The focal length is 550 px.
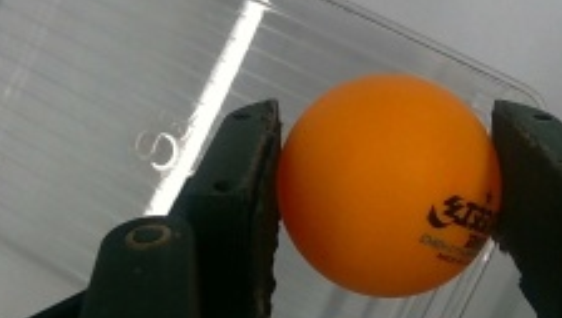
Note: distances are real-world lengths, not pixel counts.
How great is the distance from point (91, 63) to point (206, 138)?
6.5cm

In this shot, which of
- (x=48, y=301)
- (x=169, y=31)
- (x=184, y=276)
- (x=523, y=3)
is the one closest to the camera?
(x=184, y=276)

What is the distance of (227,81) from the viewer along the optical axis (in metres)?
0.237

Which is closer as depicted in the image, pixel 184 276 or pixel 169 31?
pixel 184 276

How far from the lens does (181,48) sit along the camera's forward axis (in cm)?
24.1

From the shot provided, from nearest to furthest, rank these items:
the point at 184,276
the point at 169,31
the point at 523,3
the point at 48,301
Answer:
the point at 184,276, the point at 523,3, the point at 169,31, the point at 48,301

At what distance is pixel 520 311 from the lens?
0.705 ft

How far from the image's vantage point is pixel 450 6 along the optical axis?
0.212 meters

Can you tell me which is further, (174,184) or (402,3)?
(174,184)

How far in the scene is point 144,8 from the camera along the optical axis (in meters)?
0.244

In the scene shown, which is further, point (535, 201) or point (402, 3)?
point (402, 3)

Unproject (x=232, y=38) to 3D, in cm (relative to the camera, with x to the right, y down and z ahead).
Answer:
(-2.1, -5.2, 23.5)

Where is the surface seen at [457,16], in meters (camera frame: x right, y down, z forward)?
(0.072, -0.058, 0.212)

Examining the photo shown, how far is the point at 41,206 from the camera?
266 mm

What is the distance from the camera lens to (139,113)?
0.249 meters

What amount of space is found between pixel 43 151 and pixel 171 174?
0.210ft

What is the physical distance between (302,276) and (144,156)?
0.087 m

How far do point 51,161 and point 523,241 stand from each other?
0.753 feet

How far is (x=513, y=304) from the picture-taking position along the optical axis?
0.215 m

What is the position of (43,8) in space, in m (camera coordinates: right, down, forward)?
(-0.108, -0.070, 0.257)

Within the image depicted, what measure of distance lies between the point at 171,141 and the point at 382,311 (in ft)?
0.380

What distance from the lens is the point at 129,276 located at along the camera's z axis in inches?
2.51

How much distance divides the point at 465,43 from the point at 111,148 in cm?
16.1
